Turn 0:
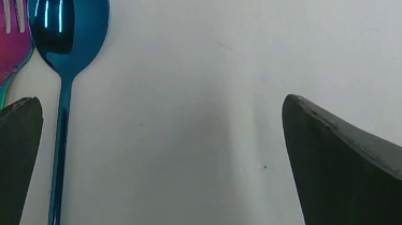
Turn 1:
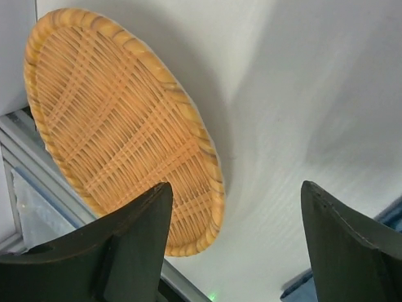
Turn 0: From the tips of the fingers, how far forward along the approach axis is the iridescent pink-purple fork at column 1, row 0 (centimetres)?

Approx. 7.7 centimeters.

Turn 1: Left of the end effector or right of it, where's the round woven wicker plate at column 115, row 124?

For the round woven wicker plate at column 115, row 124, it's left.

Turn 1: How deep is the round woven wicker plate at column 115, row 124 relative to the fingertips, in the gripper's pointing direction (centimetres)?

About 7.0 centimeters.

